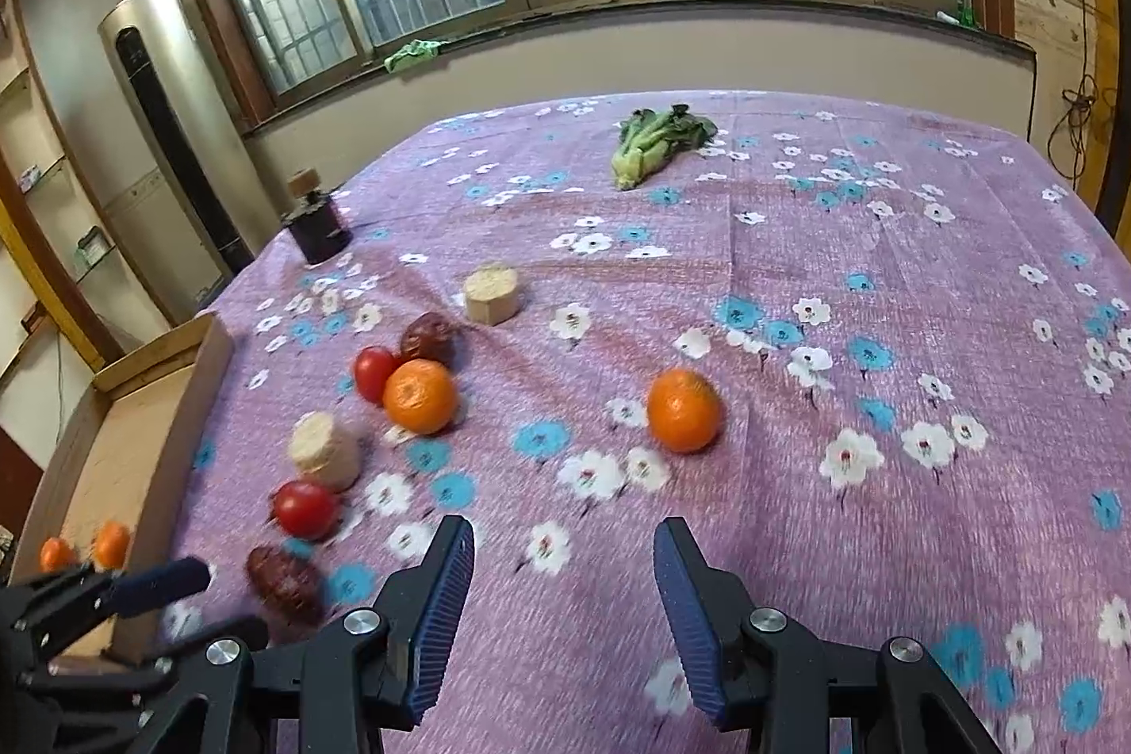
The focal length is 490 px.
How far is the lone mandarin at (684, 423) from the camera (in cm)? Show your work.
Physical span ≈ 3.4 cm
Opposite edges: (684, 367), (684, 454)
Span in pixels = 454 - 367 = 87 px
Depth = focal length * physical span / span in pixels = 490 * 3.4 / 87 = 19.1 cm
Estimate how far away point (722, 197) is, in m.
0.33
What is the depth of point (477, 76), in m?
1.20
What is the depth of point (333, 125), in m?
1.48
